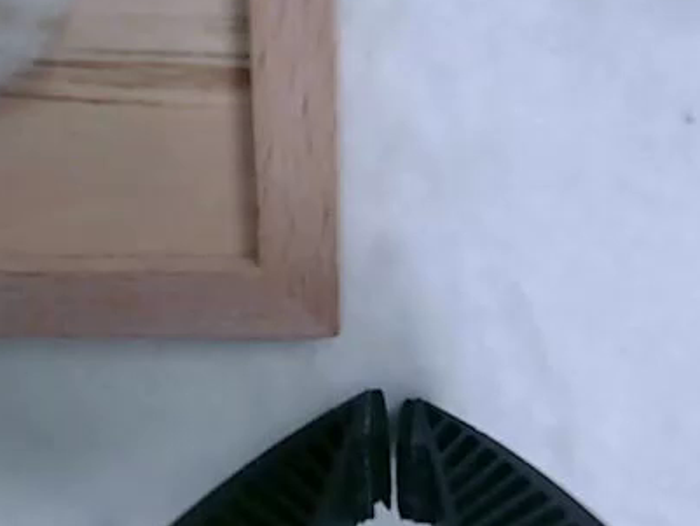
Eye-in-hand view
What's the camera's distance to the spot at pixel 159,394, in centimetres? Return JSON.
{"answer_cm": 12.4}
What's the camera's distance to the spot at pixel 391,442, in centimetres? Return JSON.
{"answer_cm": 12.2}
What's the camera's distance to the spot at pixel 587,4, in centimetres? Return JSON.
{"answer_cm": 10.7}
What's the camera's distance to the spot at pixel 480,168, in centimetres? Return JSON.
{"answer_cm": 11.3}
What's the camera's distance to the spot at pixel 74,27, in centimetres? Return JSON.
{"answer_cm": 10.8}
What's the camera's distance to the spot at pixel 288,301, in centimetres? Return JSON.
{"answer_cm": 10.8}
